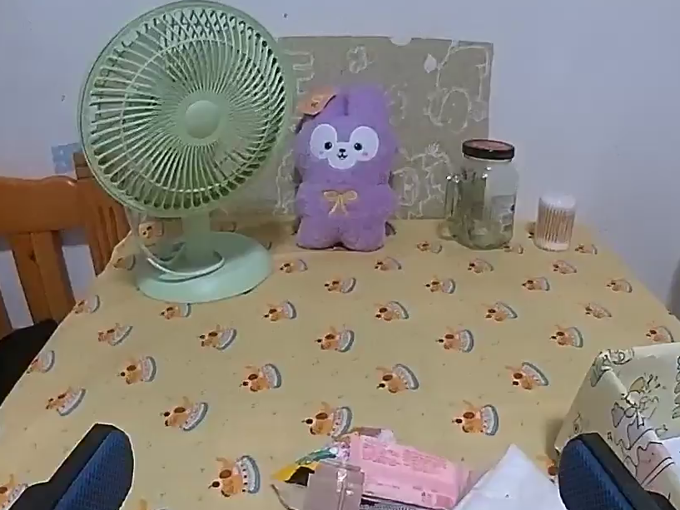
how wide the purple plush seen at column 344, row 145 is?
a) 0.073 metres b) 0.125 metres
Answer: b) 0.125 metres
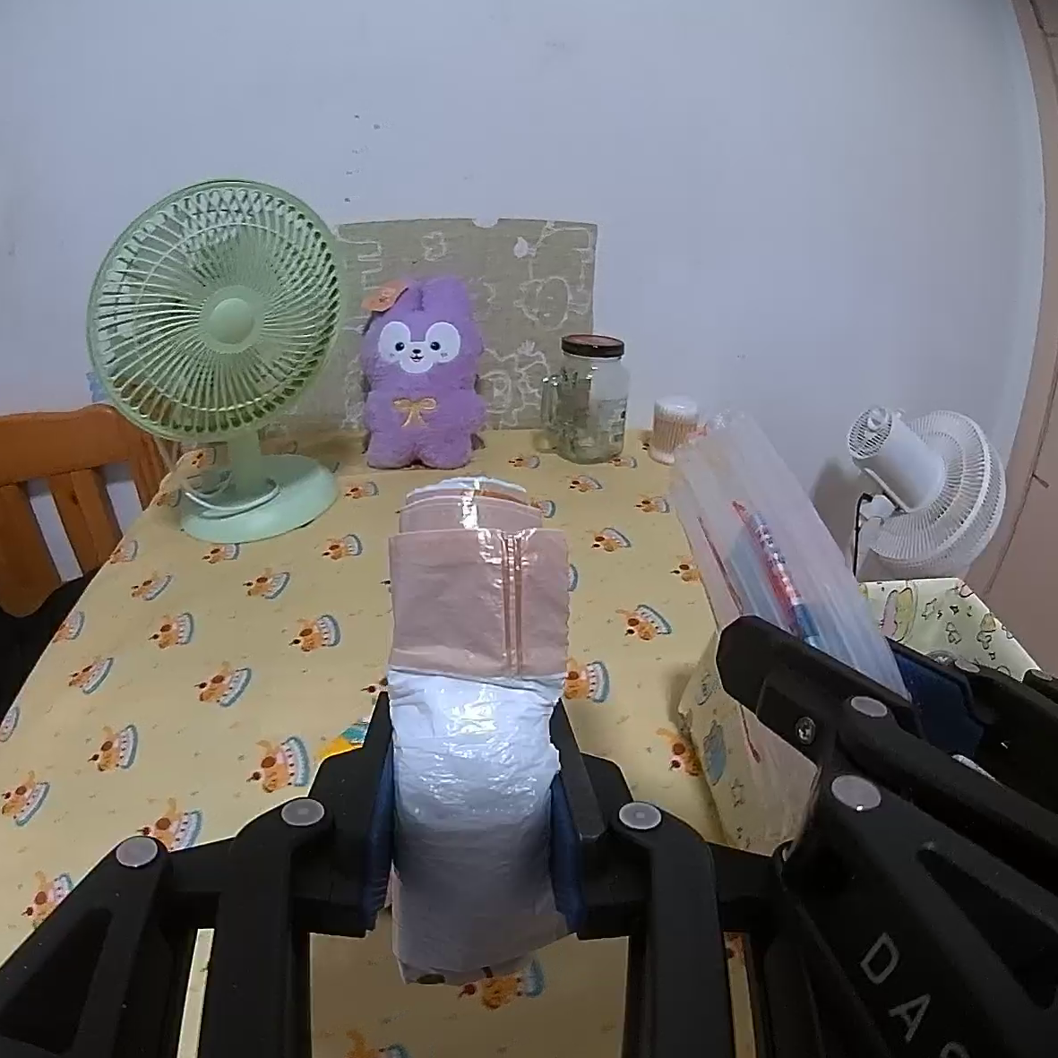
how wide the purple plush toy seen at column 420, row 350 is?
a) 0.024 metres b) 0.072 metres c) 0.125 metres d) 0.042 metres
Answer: c) 0.125 metres
